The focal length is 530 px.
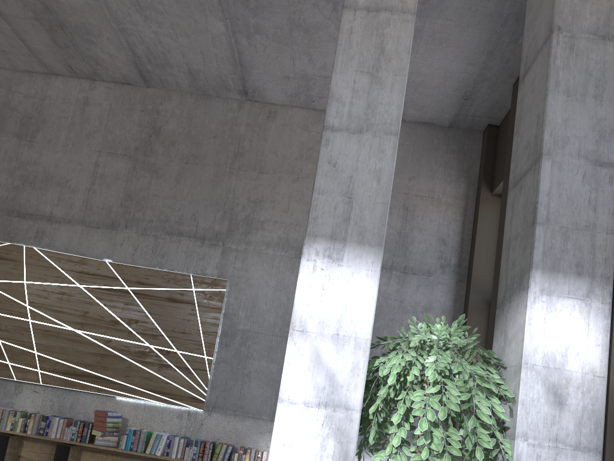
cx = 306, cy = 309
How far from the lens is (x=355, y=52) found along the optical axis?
112 inches

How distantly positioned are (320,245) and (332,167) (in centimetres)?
43

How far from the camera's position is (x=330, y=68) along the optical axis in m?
5.64

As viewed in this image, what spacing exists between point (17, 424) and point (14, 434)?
224 mm

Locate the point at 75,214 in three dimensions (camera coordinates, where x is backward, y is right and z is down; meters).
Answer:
(-6.34, -2.80, -1.15)

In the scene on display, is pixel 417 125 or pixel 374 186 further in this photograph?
pixel 417 125

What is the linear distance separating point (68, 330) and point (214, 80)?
11.1 feet

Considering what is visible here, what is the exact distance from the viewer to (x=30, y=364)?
5.94 m

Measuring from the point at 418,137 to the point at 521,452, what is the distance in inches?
190

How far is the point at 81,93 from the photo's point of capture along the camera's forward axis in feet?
21.7

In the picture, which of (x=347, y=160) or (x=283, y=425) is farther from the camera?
(x=347, y=160)

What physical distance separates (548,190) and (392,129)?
0.86 m

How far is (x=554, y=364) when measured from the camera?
8.34 ft

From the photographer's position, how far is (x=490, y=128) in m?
6.20

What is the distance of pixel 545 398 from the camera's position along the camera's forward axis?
2517 millimetres

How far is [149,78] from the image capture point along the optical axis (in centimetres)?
641

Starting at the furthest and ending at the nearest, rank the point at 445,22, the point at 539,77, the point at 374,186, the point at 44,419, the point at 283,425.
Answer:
the point at 44,419 > the point at 445,22 > the point at 539,77 > the point at 374,186 > the point at 283,425

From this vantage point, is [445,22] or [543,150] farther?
[445,22]

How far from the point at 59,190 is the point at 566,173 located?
575cm

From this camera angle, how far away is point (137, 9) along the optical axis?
5.21 metres

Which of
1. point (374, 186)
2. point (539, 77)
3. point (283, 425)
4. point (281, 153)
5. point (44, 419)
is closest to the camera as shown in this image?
point (283, 425)

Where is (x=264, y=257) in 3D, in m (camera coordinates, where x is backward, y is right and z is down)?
(-6.20, -0.51, -0.61)

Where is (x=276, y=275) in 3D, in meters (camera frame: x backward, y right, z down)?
(-6.15, -0.35, -0.40)
